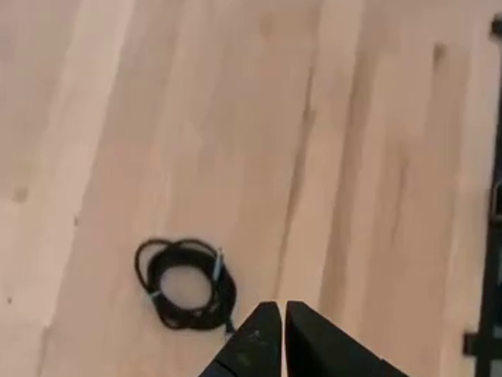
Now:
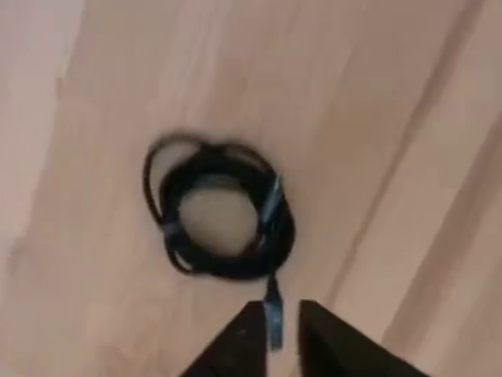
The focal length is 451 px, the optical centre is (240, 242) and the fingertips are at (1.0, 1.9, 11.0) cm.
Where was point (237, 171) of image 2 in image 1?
[193, 255]
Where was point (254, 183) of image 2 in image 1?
[204, 262]
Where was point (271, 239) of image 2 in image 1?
[221, 294]
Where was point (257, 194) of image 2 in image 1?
[208, 266]
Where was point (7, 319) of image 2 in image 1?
out of view
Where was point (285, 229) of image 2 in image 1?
[229, 287]
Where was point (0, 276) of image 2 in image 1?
[34, 356]
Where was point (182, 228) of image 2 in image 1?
[164, 294]
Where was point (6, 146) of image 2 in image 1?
[40, 263]
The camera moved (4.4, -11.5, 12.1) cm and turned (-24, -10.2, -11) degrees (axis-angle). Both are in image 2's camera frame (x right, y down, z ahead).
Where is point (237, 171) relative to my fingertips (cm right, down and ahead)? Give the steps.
Same point in image 1: (193, 255)
Lens distortion: small
Without the rotation = (193, 255) rotated by (24, 10.2, 11) degrees = (291, 55)
Disparity in y = 55 - 171 = -116 px
Pixels from centre = 55 - 242 = -187 px
Depth = (focal length × move down - pixels from centre × move ahead) / disparity = (451 × (-11.5) - (-187) × 12.1) / (-116) = (-5186.5 - (-2262.7)) / (-116) = -2923.8 / (-116) = 25.2 cm
Right of the camera = (x - centre x) × depth / focal length = (237 - 240) × 25.2 / 451 = -0.2 cm
Down from the camera = (y - centre y) × depth / focal length = (171 - 242) × 25.2 / 451 = -4.0 cm
From the fingertips = (right, down, depth) - fingertips = (-0.2, -4.0, 25.2) - (1.0, 1.9, 11.0) = (-1.2, -5.9, 14.2) cm
Between the fingers? no
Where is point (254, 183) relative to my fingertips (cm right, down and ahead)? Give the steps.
Same point in image 1: (204, 262)
Lens distortion: small
Without the rotation = (204, 262) rotated by (24, 10.2, 11) degrees = (302, 65)
Disparity in y = 65 - 183 = -118 px
Pixels from centre = 65 - 242 = -177 px
Depth = (focal length × move down - pixels from centre × move ahead) / disparity = (451 × (-11.5) - (-177) × 12.1) / (-118) = (-5186.5 - (-2141.7)) / (-118) = -3044.8 / (-118) = 25.8 cm
Right of the camera = (x - centre x) × depth / focal length = (254 - 240) × 25.8 / 451 = 0.8 cm
Down from the camera = (y - centre y) × depth / focal length = (183 - 242) × 25.8 / 451 = -3.4 cm
From the fingertips = (right, down, depth) - fingertips = (0.8, -3.4, 25.8) - (1.0, 1.9, 11.0) = (-0.2, -5.3, 14.8) cm
Between the fingers? no
